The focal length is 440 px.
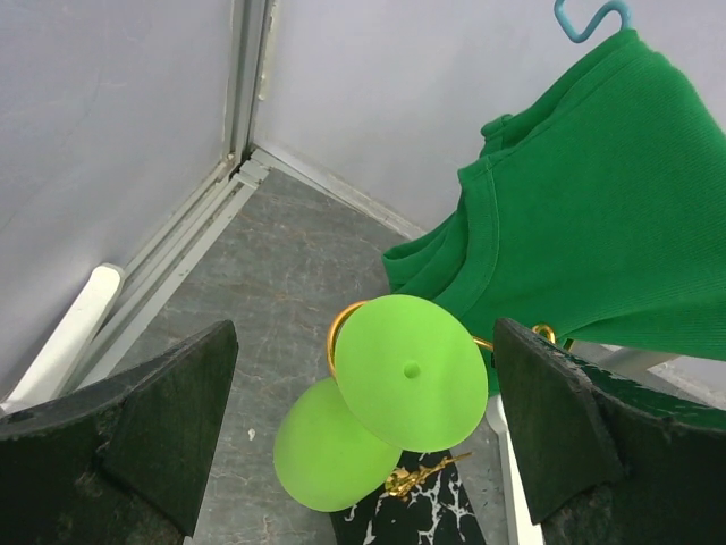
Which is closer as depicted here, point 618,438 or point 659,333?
point 618,438

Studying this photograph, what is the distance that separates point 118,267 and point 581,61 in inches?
18.73

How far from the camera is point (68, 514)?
0.217 feet

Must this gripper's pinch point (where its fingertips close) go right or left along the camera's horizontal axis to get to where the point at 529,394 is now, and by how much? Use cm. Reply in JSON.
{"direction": "right", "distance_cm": 4.4}

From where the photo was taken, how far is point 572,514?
92 millimetres

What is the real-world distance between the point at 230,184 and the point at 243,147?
0.064 metres

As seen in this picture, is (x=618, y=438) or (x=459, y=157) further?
(x=459, y=157)

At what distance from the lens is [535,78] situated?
1.404ft

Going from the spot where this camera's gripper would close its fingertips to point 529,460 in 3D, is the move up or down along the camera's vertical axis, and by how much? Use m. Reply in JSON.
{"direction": "down", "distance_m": 0.030}

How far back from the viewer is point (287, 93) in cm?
56.3

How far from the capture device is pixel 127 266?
511mm

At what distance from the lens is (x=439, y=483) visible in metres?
0.452

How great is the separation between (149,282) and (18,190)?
0.196 m

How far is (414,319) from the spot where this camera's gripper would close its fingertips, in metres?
0.072

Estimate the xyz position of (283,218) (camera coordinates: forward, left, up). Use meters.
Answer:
(0.582, 0.114, 0.070)

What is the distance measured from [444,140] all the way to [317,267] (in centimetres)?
21.8

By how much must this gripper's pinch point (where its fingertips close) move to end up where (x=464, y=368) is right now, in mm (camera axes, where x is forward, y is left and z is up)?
(60, -47, -27)

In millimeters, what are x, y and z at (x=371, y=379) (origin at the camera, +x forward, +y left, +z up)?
(194, -1, -47)

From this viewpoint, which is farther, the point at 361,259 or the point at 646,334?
the point at 361,259

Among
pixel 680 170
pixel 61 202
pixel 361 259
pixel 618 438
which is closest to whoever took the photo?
pixel 618 438

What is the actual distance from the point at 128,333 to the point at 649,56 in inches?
18.99

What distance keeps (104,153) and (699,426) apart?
1.480 feet

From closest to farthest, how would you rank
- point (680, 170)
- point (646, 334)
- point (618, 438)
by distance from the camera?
1. point (618, 438)
2. point (680, 170)
3. point (646, 334)

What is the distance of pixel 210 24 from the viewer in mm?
447

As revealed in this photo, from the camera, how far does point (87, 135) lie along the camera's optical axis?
0.359 metres

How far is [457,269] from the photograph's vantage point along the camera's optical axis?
323mm

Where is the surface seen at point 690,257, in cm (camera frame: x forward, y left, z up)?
(20.3, -14.8, 0.7)
